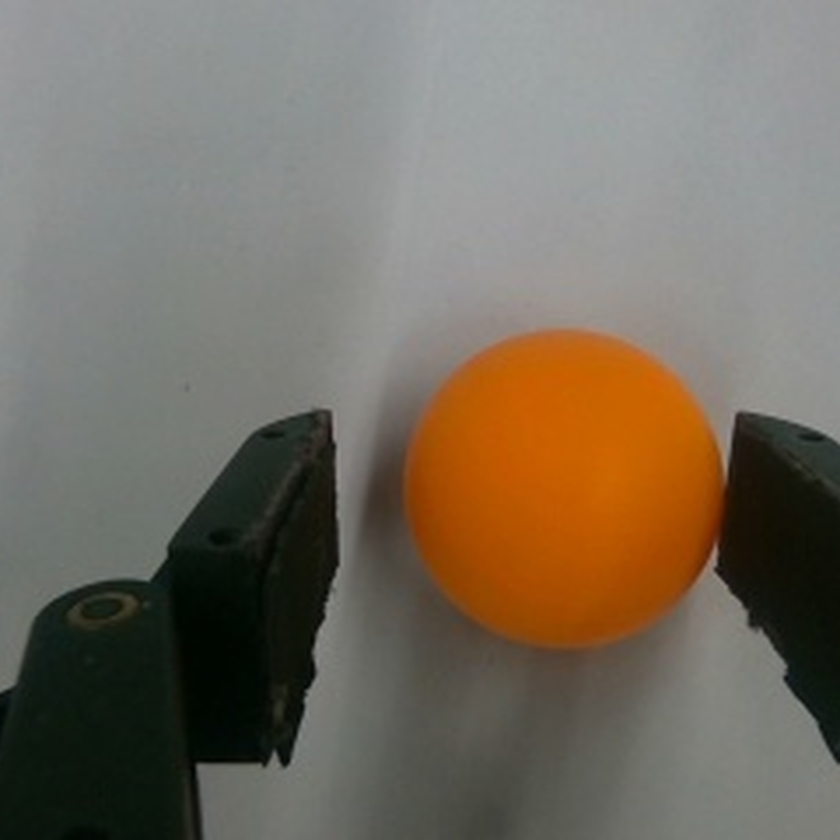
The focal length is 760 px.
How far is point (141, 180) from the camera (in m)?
0.133
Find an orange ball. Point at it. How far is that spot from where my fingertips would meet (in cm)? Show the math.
Where the fingertips would meet: pixel (530, 470), depth ~ 11.4 cm
Orange ball: pixel (565, 460), depth ~ 9.2 cm
Ahead = object depth - fingertip depth = 9.2 - 11.4 = -2.2 cm
Right of the fingertips ~ 0.2 cm
Down from the fingertips ~ -0.3 cm
Distance = sqrt(ahead**2 + right**2 + down**2) = sqrt((-2.2)**2 + 0.2**2 + (-0.3)**2) = 2.2 cm
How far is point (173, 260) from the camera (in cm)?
13.3
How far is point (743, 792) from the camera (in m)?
0.125
